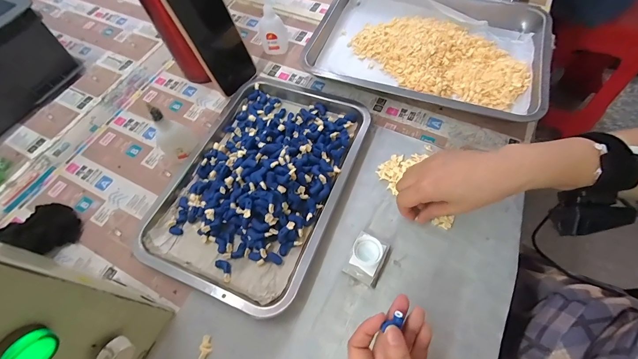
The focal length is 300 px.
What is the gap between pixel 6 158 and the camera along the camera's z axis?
0.443 m

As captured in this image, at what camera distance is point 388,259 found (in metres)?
0.337

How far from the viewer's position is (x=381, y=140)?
422 mm

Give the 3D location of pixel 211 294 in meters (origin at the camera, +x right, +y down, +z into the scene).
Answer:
(-0.115, 0.123, 0.318)

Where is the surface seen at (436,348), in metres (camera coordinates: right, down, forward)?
(0.115, 0.167, 0.294)

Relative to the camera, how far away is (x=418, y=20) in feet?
1.678

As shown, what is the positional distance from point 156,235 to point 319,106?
0.280 metres

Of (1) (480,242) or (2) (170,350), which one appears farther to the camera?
(1) (480,242)

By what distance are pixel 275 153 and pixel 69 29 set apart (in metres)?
0.552

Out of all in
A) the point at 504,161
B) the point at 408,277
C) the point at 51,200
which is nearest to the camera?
the point at 504,161

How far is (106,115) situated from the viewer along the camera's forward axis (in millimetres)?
481

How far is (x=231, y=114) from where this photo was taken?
45.8cm

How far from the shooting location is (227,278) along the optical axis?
0.337 metres

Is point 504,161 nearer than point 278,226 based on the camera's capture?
Yes

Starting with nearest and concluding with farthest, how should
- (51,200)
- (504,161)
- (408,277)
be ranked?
(504,161), (408,277), (51,200)

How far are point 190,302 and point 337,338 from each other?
16.1 centimetres

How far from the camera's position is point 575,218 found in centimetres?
29.6

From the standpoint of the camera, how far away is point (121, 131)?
463mm

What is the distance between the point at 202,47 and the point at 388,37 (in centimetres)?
29.8

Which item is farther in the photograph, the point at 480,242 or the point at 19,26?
the point at 19,26

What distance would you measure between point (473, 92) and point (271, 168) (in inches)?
12.54

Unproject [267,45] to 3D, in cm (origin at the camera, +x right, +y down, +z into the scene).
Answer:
(-9.0, -23.2, 51.7)

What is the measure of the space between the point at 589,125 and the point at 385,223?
4.037 feet
